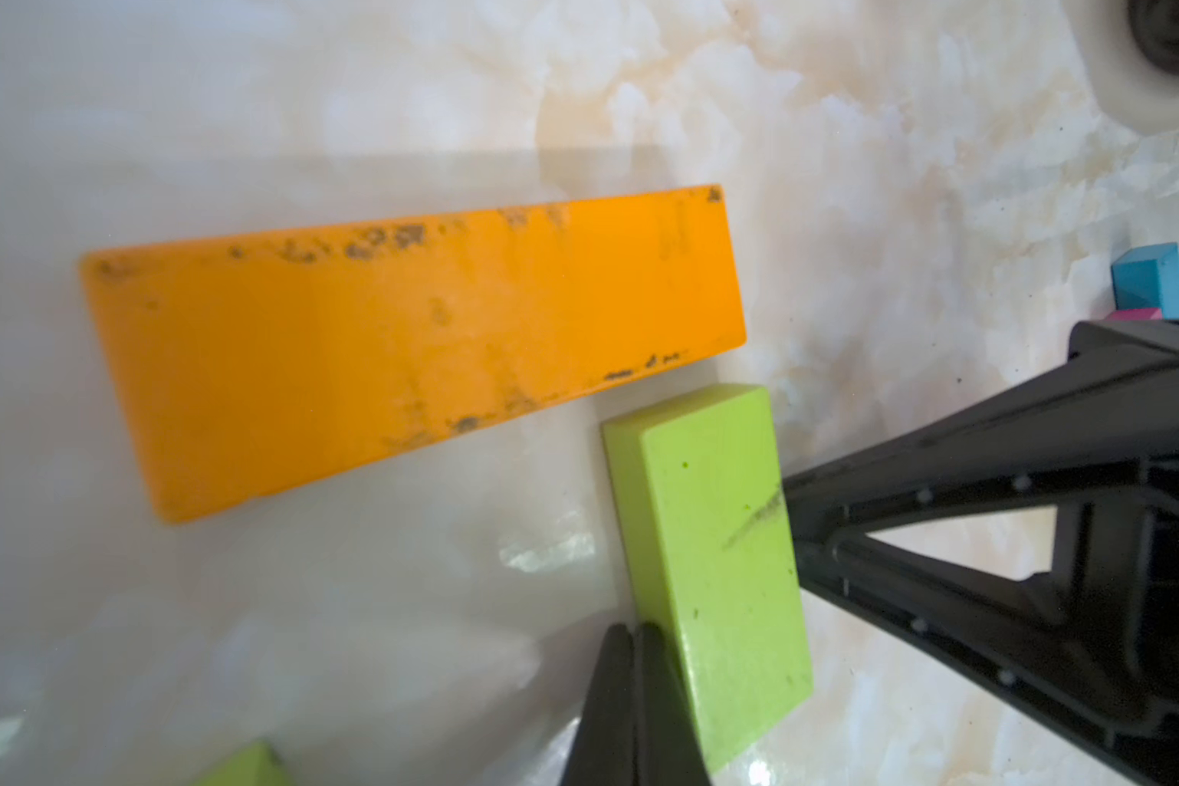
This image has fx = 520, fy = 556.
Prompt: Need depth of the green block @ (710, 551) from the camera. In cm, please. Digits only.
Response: 8.8

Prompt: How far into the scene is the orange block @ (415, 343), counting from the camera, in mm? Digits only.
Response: 67

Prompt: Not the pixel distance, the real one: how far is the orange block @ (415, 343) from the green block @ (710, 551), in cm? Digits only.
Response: 5.6

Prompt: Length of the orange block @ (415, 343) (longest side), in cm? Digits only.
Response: 8.5

